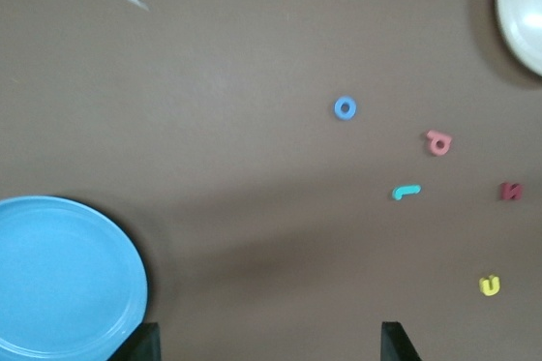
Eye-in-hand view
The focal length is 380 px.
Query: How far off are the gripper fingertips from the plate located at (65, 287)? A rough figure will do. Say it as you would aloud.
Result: thirty-three centimetres
